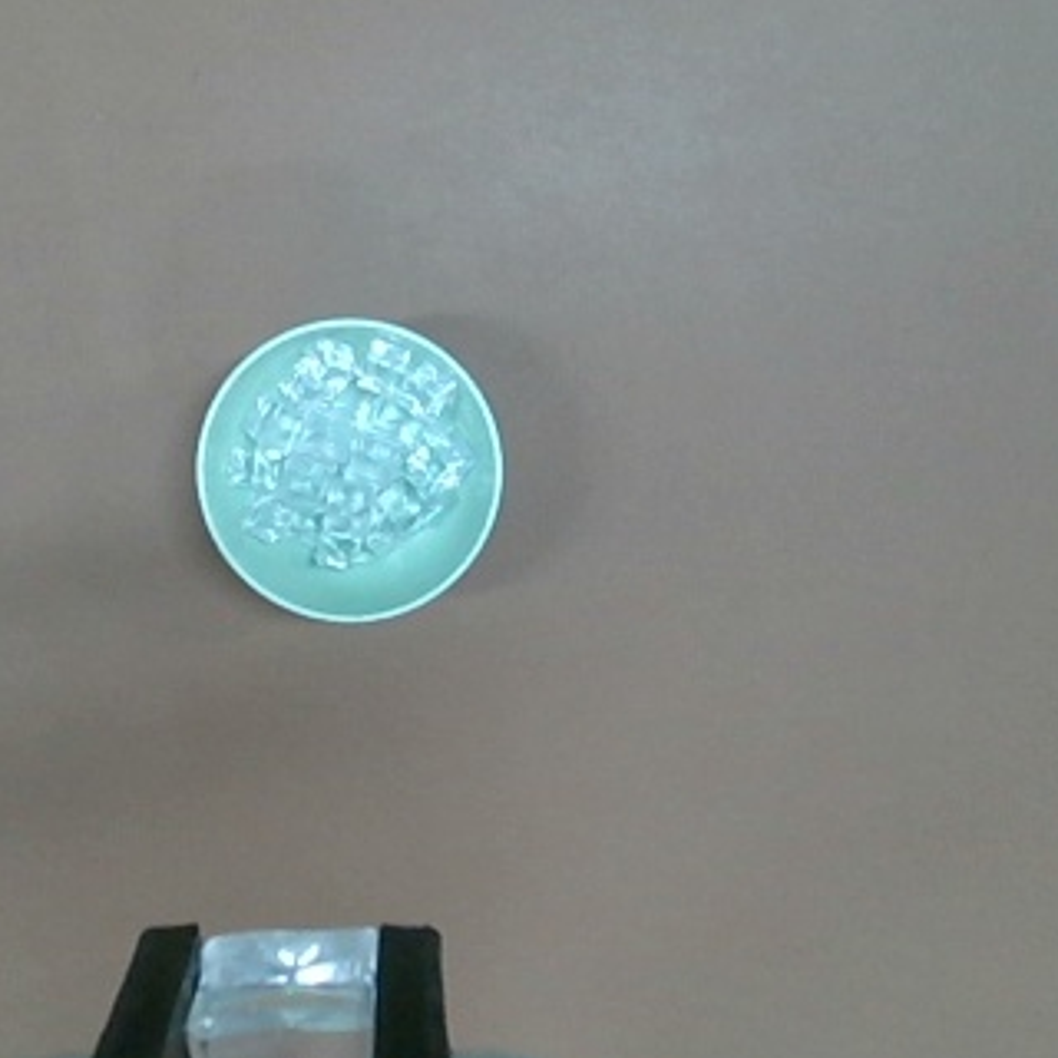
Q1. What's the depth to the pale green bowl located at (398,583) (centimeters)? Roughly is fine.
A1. About 59 centimeters

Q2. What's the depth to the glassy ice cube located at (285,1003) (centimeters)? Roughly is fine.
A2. About 14 centimeters

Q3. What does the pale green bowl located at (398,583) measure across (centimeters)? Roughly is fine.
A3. About 14 centimeters

